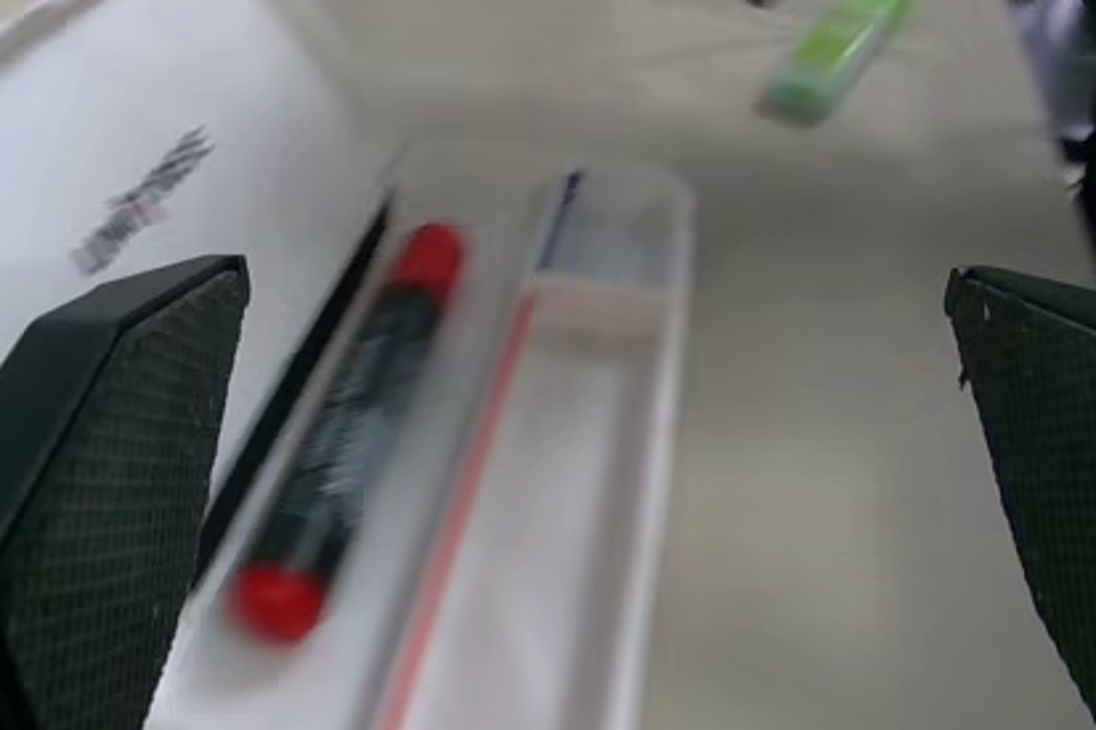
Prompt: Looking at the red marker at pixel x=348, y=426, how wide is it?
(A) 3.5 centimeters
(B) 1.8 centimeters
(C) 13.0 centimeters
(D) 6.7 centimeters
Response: (B) 1.8 centimeters

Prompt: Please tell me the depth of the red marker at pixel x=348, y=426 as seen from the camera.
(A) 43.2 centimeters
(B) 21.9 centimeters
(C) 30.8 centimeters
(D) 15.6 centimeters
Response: (B) 21.9 centimeters

